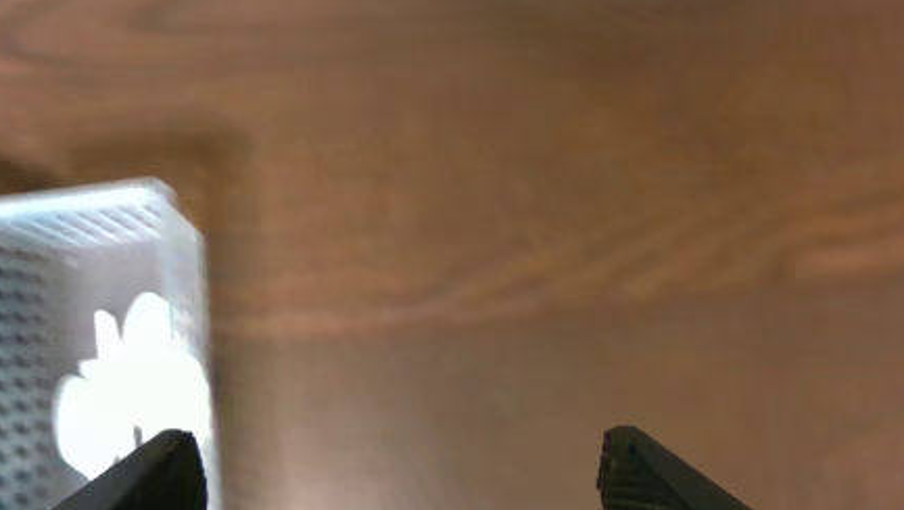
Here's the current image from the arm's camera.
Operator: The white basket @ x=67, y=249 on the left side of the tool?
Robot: yes
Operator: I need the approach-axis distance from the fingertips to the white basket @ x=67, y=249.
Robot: 33.7 centimetres
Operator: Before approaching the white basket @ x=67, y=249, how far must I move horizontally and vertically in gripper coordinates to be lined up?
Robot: left by 21.9 centimetres, then down by 12.9 centimetres
